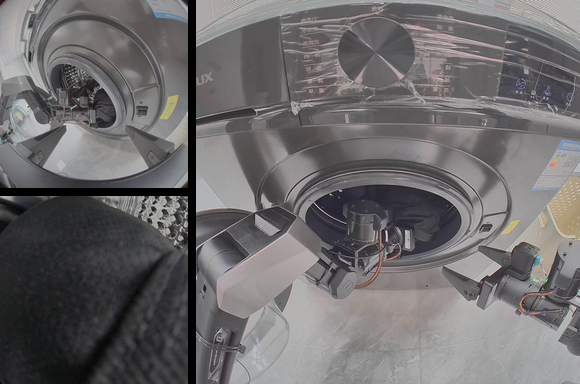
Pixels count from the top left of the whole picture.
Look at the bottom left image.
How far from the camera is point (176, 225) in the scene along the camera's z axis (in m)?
0.20

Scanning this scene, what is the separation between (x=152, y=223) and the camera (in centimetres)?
23.8

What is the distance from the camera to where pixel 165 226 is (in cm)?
21.5

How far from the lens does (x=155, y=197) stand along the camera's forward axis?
213mm

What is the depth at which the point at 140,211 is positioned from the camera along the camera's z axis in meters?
0.25

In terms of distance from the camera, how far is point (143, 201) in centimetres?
23.8
